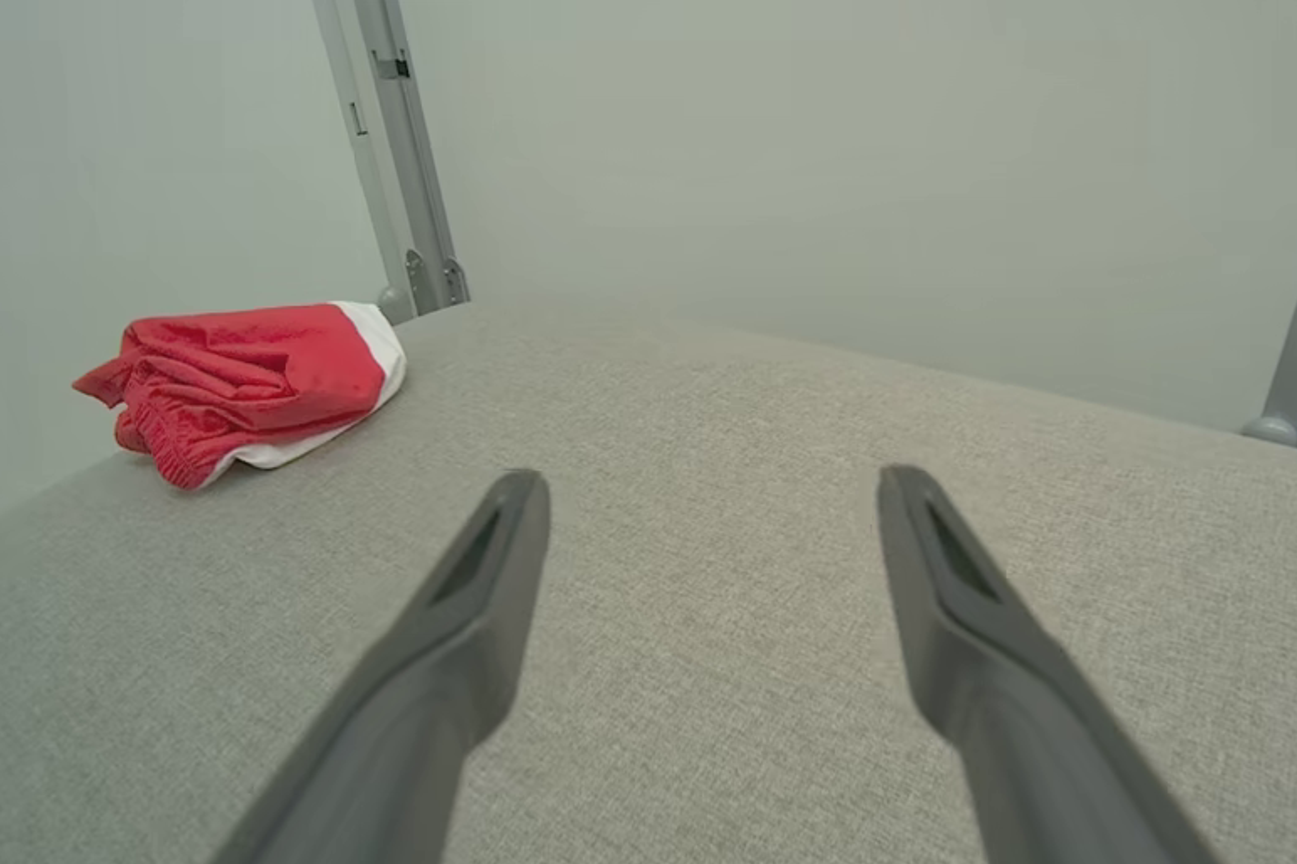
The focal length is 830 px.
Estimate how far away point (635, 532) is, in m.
0.360
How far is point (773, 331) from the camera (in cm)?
89.6
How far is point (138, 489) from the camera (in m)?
0.449
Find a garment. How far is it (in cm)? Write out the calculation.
Location: (239, 385)
Edges: (113, 408), (398, 384)
Size in the image = sqrt((398 - 113)**2 + (408 - 384)**2) = 286 px
Real size ~ 15.6 cm
Distance = focal length * real size / size in the image = 830 * 15.6 / 286 = 45.3 cm
